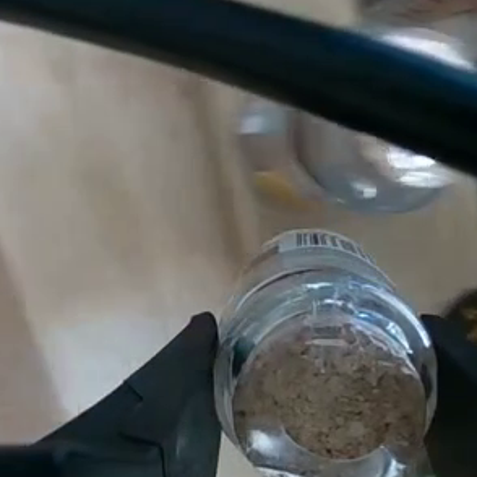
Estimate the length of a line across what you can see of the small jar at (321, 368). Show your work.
Actual size ~ 3.7 cm
Endpoints: (234, 442), (402, 300)
Apparent size = sqrt((402 - 234)**2 + (442 - 300)**2) = 220 px
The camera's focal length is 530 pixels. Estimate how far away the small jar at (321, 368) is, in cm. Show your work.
Distance from the camera = focal length * actual size / apparent size = 530 * 3.7 / 220 = 8.9 cm
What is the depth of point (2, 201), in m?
0.171
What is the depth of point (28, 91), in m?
0.169
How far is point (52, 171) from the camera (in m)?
0.175
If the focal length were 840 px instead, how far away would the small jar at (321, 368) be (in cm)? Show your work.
Distance from the camera = focal length * actual size / apparent size = 840 * 3.7 / 220 = 14.1 cm
